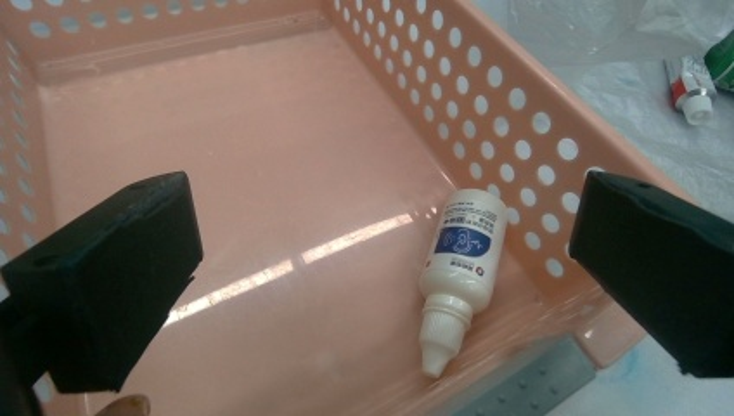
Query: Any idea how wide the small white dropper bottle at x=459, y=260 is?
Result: about 2.9 centimeters
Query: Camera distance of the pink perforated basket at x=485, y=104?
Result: about 17.1 centimeters
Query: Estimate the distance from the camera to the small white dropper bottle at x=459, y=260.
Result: about 15.3 centimeters
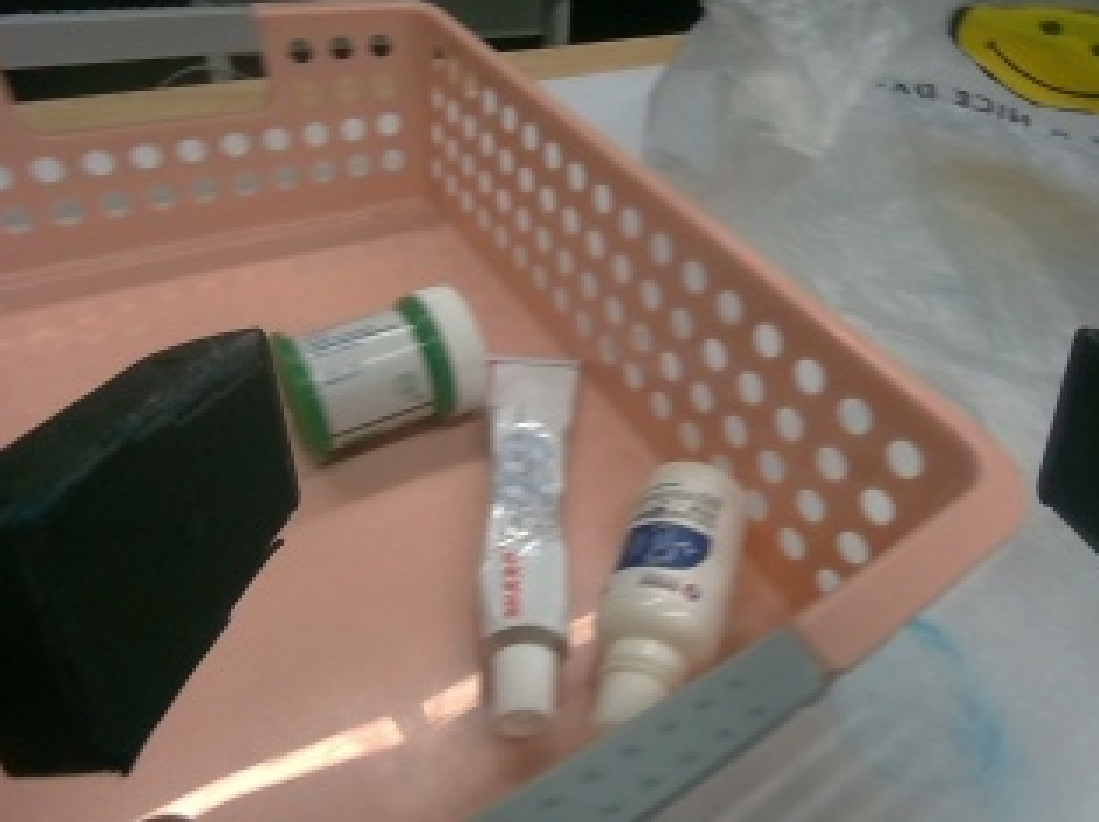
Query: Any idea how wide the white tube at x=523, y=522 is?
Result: about 2.1 centimeters
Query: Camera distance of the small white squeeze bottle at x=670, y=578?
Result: about 17.7 centimeters
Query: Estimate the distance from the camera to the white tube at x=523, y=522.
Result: about 20.0 centimeters
